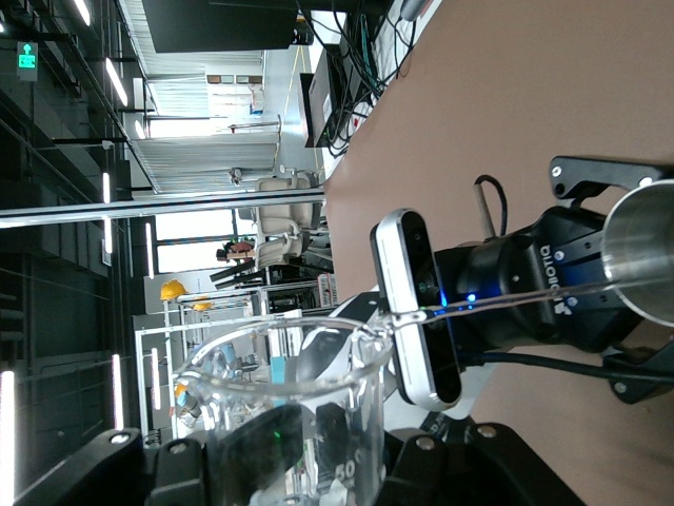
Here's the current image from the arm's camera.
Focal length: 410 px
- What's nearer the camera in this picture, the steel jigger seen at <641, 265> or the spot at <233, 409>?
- That would be the spot at <233, 409>.
